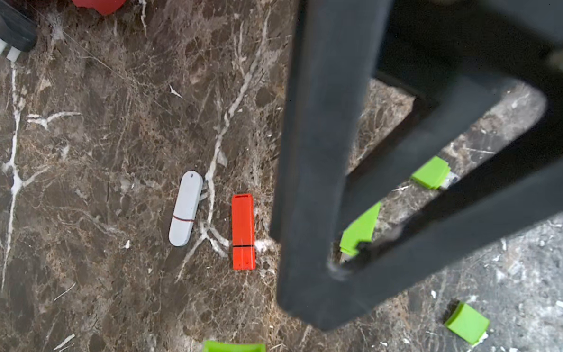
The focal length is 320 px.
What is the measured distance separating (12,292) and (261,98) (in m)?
0.30

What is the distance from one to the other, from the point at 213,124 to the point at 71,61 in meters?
0.18

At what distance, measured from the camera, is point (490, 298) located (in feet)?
0.73

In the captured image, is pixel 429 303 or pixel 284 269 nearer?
pixel 284 269

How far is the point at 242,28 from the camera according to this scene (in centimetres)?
29.0

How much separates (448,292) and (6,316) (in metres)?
0.39

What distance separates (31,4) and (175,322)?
369mm

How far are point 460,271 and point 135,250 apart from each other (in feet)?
0.81

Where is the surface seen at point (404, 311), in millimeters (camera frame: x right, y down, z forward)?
(82, 88, 227)

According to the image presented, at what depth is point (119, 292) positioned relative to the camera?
0.839 ft

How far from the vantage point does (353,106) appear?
0.06m

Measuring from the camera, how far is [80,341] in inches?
9.88

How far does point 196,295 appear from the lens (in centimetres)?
24.6

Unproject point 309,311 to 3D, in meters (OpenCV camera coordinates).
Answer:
(0.006, 0.029, 0.072)

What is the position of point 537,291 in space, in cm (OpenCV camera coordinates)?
(15.6, 6.8, 22.1)

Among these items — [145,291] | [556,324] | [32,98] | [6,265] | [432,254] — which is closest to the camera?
[432,254]

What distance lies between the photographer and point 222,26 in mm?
293

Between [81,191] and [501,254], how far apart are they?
0.34 metres

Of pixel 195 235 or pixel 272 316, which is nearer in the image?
pixel 272 316

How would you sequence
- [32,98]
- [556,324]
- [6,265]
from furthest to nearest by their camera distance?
[32,98] > [6,265] > [556,324]

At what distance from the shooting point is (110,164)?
0.927 feet

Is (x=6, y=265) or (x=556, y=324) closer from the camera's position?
(x=556, y=324)

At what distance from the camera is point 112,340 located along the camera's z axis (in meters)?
0.25
